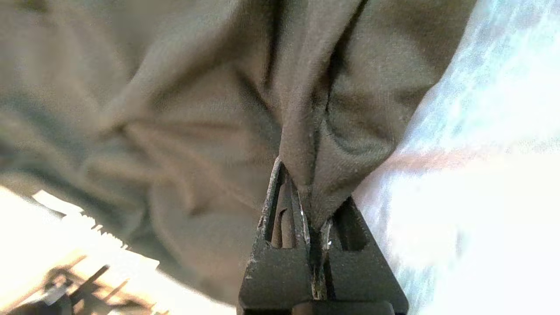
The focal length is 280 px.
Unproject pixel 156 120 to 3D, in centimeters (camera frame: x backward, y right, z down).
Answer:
(-16.0, -7.1, -2.2)

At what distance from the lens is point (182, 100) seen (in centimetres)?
15.4

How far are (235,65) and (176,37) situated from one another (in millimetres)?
34

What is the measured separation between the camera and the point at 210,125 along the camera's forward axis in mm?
155

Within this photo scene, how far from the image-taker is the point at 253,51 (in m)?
0.134

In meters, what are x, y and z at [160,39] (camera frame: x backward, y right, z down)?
(-0.150, -0.065, -0.064)

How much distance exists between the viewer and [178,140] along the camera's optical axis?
16.3 cm

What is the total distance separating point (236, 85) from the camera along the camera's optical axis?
0.483ft

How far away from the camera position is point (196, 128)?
0.158 metres

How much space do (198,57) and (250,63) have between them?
0.025 metres

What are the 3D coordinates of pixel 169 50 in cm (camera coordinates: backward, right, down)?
(-14.2, -5.7, -5.5)

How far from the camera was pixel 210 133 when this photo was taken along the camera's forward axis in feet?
0.512

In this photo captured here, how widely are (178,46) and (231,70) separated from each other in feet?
0.093

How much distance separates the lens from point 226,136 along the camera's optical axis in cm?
15.2

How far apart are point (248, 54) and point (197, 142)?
0.057 meters

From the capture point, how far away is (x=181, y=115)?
15.7 centimetres
